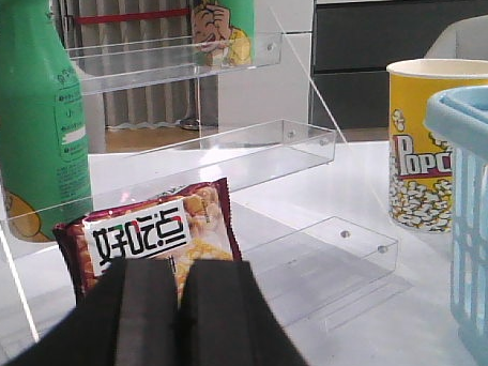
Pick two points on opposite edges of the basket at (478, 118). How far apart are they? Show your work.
Real size ~ 20.2 cm
Edges: (474, 87), (474, 356)
Size in the image = 356 - 87 = 269 px
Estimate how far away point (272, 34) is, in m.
0.554
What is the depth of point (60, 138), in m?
0.365
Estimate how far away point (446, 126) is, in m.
0.344
